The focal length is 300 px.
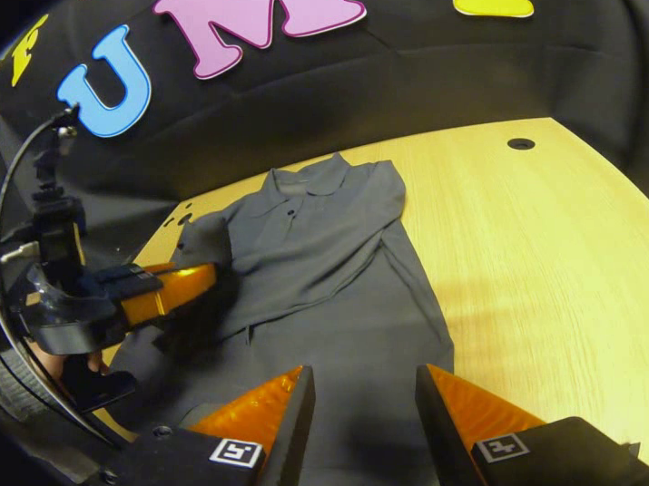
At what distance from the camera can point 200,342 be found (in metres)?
0.356

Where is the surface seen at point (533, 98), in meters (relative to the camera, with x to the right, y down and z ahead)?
(0.431, -0.358, 0.427)

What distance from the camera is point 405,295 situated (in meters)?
0.290

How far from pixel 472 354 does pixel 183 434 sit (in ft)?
0.730

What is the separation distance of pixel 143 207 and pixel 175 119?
0.419 metres

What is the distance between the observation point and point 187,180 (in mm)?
758

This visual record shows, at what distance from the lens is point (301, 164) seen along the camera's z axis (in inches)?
27.01

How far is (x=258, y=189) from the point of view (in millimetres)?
670

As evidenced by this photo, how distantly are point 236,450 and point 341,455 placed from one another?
183 millimetres

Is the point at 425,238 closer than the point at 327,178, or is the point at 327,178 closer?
the point at 425,238

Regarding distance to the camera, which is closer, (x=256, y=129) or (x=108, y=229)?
(x=256, y=129)

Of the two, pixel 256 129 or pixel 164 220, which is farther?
pixel 164 220

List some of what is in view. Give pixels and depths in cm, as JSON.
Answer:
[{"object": "shirt", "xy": [326, 295], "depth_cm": 33.5}]

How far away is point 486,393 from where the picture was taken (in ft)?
0.317

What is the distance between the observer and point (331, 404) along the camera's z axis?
22.8cm

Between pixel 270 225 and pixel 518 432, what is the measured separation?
510mm

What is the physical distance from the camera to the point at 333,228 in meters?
0.390

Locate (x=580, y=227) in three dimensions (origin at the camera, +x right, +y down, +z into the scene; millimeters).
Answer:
(292, -23, 239)
